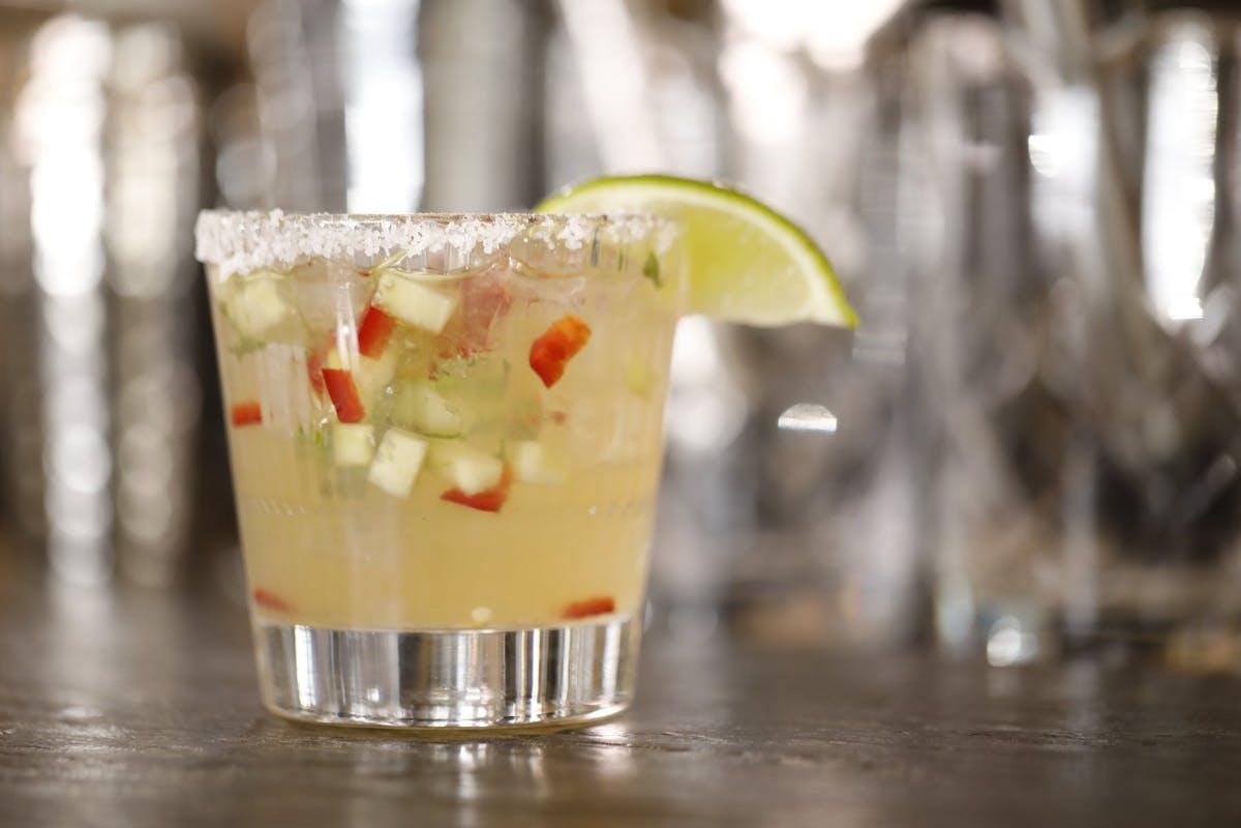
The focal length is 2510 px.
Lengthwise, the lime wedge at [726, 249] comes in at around 5.6 cm.
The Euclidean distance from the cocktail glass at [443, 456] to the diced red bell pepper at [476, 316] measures 2.5 cm.
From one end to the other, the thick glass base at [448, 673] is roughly 6.4 cm.
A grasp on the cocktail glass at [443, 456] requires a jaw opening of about 8.7 cm.
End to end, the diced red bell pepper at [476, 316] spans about 1.6 cm.
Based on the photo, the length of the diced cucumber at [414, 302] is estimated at 1.3 cm.
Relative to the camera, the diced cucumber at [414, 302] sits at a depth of 42.1 cm.
